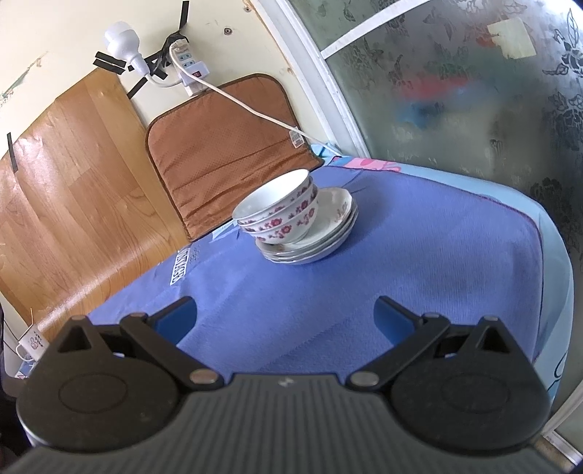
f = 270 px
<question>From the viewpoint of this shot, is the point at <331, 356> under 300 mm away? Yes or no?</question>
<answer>yes</answer>
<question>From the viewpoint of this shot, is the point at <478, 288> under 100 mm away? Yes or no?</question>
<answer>no</answer>
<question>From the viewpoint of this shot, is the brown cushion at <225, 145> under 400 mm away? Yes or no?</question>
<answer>no</answer>
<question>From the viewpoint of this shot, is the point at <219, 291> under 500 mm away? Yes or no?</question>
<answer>yes</answer>
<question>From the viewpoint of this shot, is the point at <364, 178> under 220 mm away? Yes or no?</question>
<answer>no</answer>
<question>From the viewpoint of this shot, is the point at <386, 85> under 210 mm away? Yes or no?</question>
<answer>no</answer>
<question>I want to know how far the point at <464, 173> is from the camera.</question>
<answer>418 mm from the camera.</answer>
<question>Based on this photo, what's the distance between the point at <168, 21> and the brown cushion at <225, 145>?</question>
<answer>The distance is about 404 mm.</answer>
